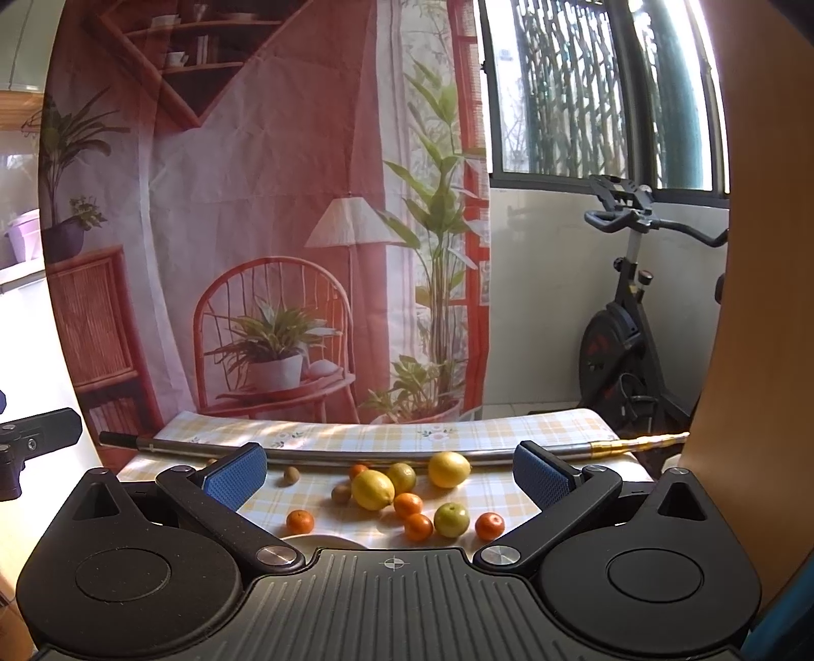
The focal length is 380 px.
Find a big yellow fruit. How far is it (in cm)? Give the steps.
Position in the image: (371, 487)
Opposite edges: (358, 474), (387, 506)
Size in pixels = √((387 − 358)² + (506 − 474)²) = 43 px
Actual size ≈ 6.0 cm
Distance = focal length × actual size ÷ size in pixels = 380 × 6.0 ÷ 43 = 53.0 cm
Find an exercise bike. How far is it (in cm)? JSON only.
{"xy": [623, 386], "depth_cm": 87.5}
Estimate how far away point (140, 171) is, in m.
0.617
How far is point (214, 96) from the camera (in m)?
0.640
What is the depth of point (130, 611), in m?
0.036
